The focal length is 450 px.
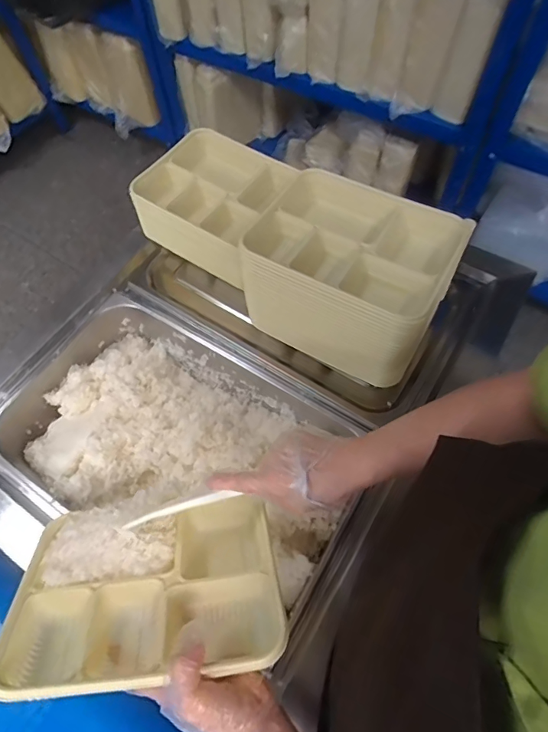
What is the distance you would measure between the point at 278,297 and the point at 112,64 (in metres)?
1.595

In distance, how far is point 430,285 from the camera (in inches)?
21.29

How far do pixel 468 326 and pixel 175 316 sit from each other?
1.645ft

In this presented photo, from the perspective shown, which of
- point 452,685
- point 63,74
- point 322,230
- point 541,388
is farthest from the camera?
point 63,74

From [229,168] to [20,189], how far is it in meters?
1.562

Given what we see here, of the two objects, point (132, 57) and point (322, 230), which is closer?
point (322, 230)

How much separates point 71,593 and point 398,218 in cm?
58.3

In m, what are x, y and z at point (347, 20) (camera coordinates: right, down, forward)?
(0.183, -0.865, 1.091)

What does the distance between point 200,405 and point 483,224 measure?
1.087 meters

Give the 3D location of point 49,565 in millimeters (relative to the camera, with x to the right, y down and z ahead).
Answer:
(-228, 201, 461)

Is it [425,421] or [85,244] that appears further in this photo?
[85,244]

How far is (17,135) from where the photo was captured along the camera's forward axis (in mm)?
1774

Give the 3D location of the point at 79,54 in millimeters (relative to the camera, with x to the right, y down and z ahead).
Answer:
(-751, -1198, 1668)

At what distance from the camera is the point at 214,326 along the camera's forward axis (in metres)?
0.730

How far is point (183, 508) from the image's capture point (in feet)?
1.512

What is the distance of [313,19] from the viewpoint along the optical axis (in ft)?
3.753

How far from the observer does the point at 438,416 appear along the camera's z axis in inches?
17.06

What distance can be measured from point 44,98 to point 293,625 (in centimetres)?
219.0

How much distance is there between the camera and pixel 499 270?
29.22 inches

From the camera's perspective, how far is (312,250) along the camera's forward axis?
588mm

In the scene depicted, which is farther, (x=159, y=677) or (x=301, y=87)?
(x=301, y=87)

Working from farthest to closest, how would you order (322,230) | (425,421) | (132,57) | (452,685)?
(132,57) → (322,230) → (425,421) → (452,685)

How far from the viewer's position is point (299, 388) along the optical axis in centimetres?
67.3
